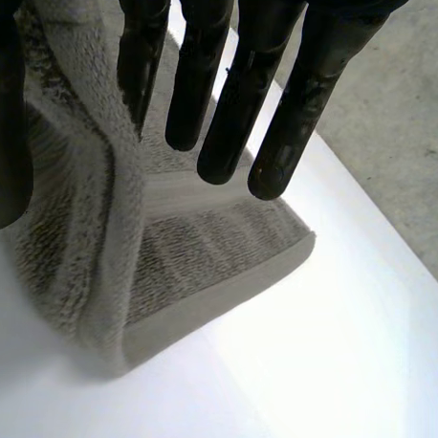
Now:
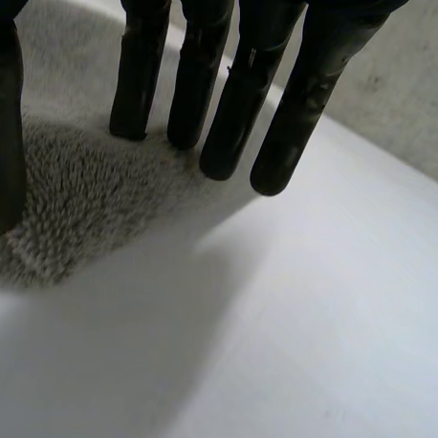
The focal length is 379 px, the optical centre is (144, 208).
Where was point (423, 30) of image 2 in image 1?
[379, 32]
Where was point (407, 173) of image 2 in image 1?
[326, 156]
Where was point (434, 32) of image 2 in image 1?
[387, 37]
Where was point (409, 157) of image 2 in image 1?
[334, 143]
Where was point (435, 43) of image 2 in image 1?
[384, 47]
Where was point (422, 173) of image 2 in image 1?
[339, 160]
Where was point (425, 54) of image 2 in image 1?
[374, 54]
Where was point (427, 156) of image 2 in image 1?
[347, 146]
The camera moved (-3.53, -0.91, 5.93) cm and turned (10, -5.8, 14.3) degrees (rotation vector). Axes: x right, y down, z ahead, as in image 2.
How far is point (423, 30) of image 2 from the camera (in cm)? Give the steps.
In image 1: (379, 32)
Lens distortion: small
Without the rotation = (379, 32) rotated by (-10, 5.8, -14.3) degrees = (371, 43)
Disparity in x = 371 - 423 = -52 px
Pixels from centre = 371 - 144 = 227 px
Depth = (focal length · move right - pixels from centre · move ahead) / disparity = (379 · (-3.53) - 227 · 5.93) / (-52) = (-1337.87 - 1346.11) / (-52) = -2683.98 / (-52) = 51.6 cm
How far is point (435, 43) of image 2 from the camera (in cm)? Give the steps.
In image 1: (384, 47)
Lens distortion: small
Without the rotation = (384, 47) rotated by (-10, 5.8, -14.3) degrees = (381, 55)
Disparity in x = 381 - 435 = -54 px
Pixels from centre = 381 - 144 = 237 px
Depth = (focal length · move right - pixels from centre · move ahead) / disparity = (379 · (-3.53) - 237 · 5.93) / (-54) = (-1337.87 - 1405.41) / (-54) = -2743.28 / (-54) = 50.8 cm
